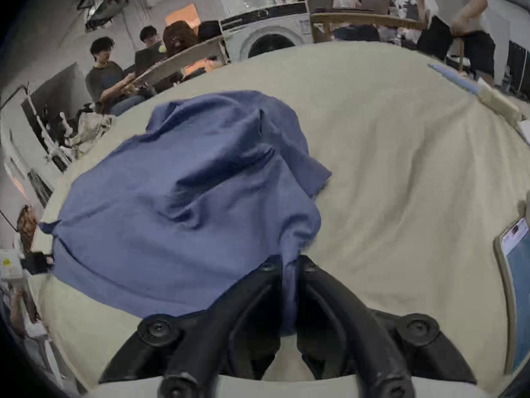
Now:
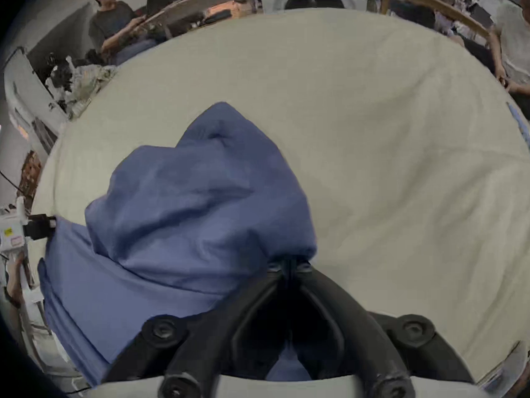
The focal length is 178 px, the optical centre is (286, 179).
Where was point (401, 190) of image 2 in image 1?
[301, 106]
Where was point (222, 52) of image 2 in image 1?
[203, 88]
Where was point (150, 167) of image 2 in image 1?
[165, 132]
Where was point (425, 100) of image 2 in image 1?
[327, 75]
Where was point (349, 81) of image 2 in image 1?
[277, 81]
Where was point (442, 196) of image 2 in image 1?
[331, 103]
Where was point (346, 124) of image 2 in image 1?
[271, 95]
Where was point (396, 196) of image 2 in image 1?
[297, 108]
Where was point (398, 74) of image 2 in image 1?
[312, 70]
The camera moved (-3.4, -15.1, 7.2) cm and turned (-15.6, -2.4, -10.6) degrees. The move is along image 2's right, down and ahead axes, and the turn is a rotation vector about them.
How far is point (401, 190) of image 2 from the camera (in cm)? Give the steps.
In image 1: (301, 106)
Lens distortion: too large to triangulate
Estimated depth ≈ 11.1 cm
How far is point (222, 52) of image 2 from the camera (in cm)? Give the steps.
In image 1: (203, 88)
Lens distortion: too large to triangulate
Estimated depth ≈ 26.0 cm
